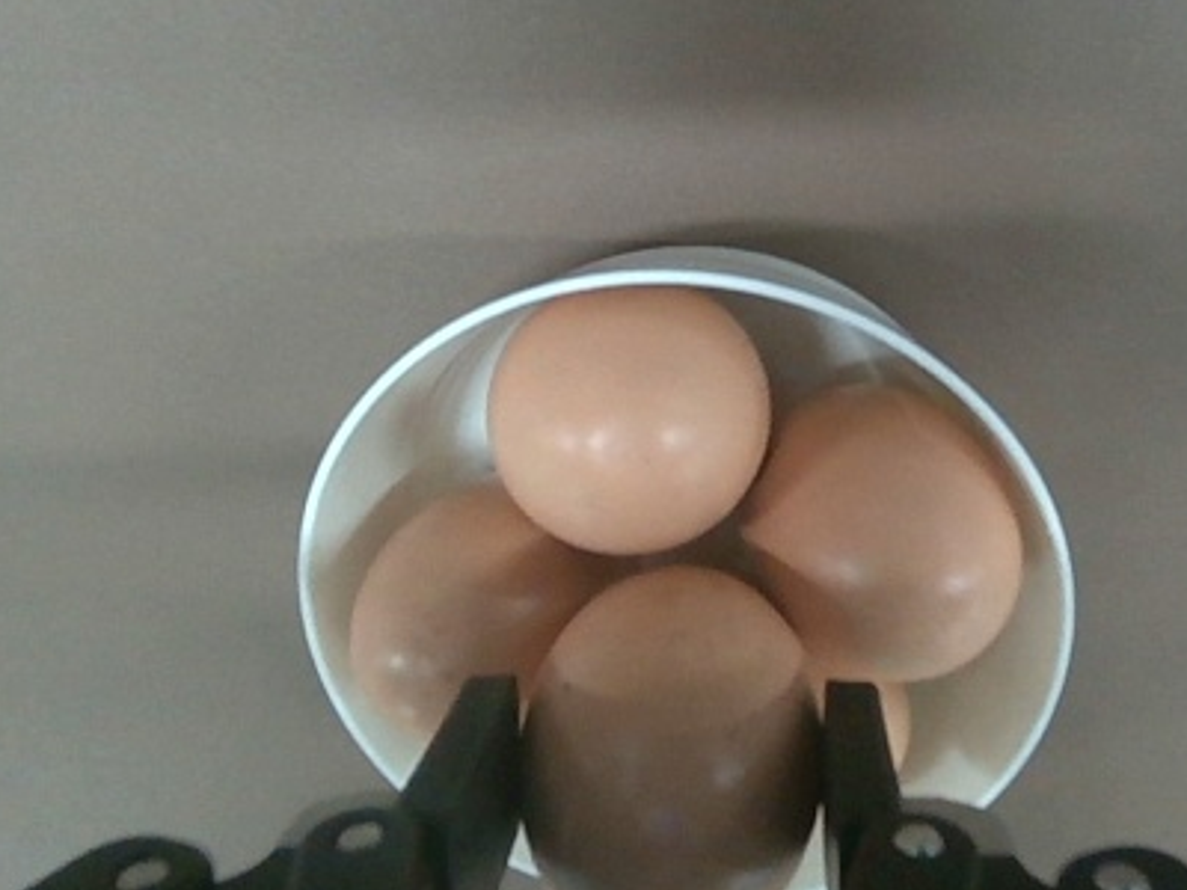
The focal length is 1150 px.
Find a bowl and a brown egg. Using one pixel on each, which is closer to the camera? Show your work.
Bowl: at (410, 443), depth: about 19.2 cm
Brown egg: at (630, 399), depth: about 15.5 cm
Comparison: 15.5 < 19.2
Closer to the camera: brown egg
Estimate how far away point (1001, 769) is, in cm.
19.0
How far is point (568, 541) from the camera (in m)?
0.171
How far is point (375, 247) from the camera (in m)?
0.202
